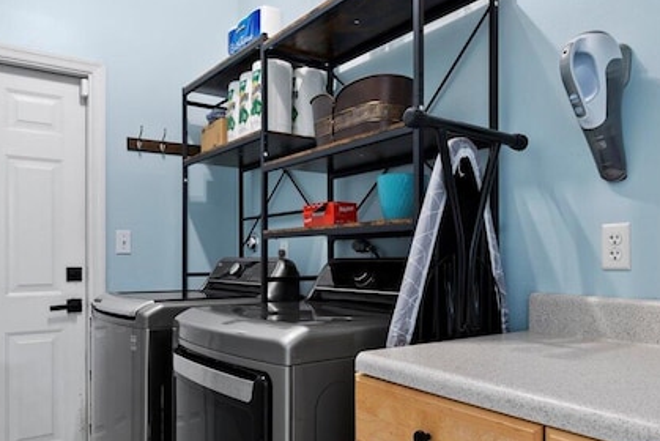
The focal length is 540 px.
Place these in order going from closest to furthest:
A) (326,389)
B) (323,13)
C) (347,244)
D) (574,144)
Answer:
1. (326,389)
2. (574,144)
3. (323,13)
4. (347,244)

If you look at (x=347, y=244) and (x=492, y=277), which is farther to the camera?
(x=347, y=244)

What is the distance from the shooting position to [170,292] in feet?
8.53

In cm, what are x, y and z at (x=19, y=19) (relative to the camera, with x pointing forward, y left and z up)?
(252, 139, 90)

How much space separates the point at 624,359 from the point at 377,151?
106cm

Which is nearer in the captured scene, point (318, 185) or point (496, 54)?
point (496, 54)

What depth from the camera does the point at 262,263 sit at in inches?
81.6

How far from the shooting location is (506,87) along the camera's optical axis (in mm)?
1656

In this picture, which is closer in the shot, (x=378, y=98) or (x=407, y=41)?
(x=378, y=98)

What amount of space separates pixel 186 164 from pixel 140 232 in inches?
16.6

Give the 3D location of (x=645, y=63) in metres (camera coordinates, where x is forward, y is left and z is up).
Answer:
(1.33, -0.75, 0.37)

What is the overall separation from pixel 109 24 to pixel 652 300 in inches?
104

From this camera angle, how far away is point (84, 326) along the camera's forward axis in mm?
2589

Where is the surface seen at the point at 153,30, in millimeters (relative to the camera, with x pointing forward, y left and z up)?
(2896, 913, 975)

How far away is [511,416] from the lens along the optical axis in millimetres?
820

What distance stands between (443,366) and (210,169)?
2.28m

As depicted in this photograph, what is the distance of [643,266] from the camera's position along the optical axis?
130cm

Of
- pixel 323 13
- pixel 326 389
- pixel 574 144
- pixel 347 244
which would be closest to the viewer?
pixel 326 389

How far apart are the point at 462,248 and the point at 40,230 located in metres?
2.03

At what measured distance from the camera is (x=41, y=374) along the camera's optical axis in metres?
2.47

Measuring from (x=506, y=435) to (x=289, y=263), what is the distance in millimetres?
1489

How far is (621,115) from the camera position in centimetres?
135

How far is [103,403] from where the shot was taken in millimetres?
2000
